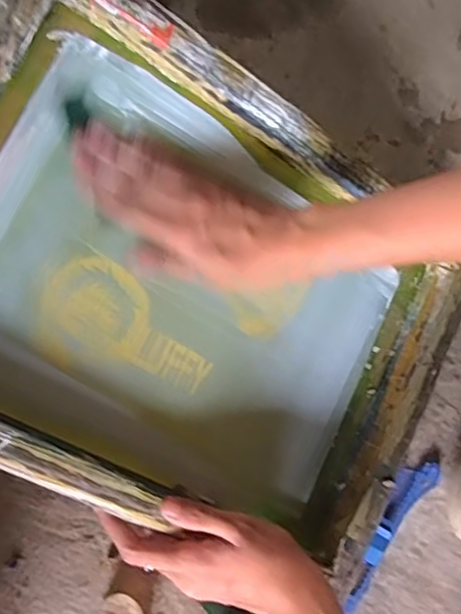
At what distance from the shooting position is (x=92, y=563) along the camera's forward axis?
1.571 feet

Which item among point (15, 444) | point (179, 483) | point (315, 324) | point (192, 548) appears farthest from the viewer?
point (315, 324)

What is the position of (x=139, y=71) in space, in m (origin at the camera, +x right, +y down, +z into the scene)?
(-0.061, -0.158, 0.420)

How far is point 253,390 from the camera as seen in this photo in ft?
1.533

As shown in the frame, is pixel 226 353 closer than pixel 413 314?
Yes

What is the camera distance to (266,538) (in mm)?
397

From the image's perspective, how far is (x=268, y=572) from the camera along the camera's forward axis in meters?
0.390

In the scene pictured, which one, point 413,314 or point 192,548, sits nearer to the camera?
point 192,548

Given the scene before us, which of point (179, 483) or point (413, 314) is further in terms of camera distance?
point (413, 314)

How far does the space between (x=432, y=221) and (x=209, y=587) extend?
25.8 centimetres

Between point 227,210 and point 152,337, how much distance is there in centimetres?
10.0

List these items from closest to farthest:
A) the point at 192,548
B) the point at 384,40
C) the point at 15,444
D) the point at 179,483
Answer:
the point at 15,444 → the point at 192,548 → the point at 179,483 → the point at 384,40

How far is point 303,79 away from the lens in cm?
57.3

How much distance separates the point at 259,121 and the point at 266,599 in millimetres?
311

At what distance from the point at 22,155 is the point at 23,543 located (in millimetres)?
289

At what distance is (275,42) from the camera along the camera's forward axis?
1.889 feet

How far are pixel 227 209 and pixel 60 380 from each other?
0.495 ft

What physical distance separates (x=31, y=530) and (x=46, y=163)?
0.905 feet

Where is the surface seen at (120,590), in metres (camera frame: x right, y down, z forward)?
(-0.083, 0.213, 0.475)

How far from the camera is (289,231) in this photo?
39.8 cm

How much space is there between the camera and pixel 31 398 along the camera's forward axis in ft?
1.275

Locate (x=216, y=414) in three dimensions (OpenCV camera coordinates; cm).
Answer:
(-1.1, 7.7, 45.1)

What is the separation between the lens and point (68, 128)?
15.80 inches
